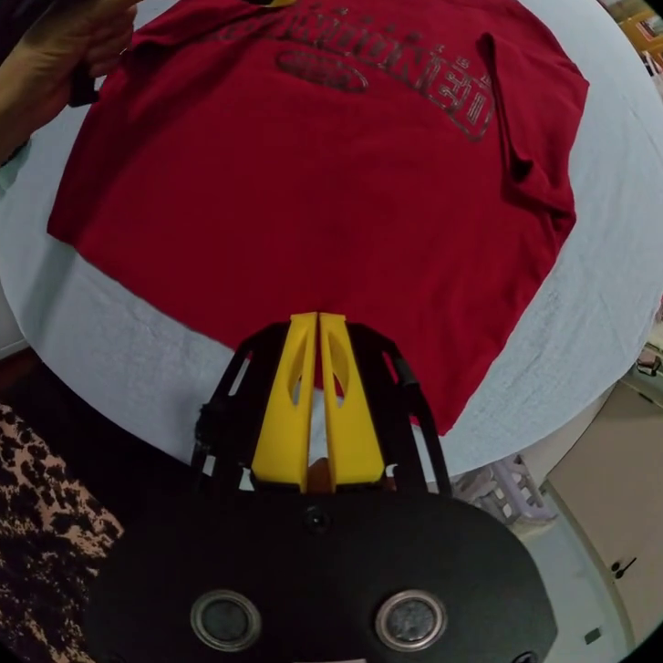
- Relative to the camera, is pixel column 179, row 336 farther off than pixel column 516, row 486?
(A) Yes
(B) No
- (B) No
- Say which is nearer to the lens: pixel column 381, row 444 or pixel column 516, row 463.
(A) pixel column 381, row 444
(B) pixel column 516, row 463
- (A) pixel column 381, row 444
- Distance between pixel column 143, row 290 and pixel column 179, row 336 please
(A) 0.08m
(B) 0.05m
- (B) 0.05m
- Please tell me the depth of pixel column 284, row 178 as seen from the camera.
(A) 0.21m
(B) 0.10m
(C) 0.14m
- (C) 0.14m
- What's the camera's distance to pixel column 188, row 276?
(A) 0.24m
(B) 0.17m
- (B) 0.17m
- Work out how far pixel column 143, row 290 is from the camera's viewpoint.
(A) 0.37m
(B) 0.17m
(C) 0.11m
(D) 0.25m
- (B) 0.17m
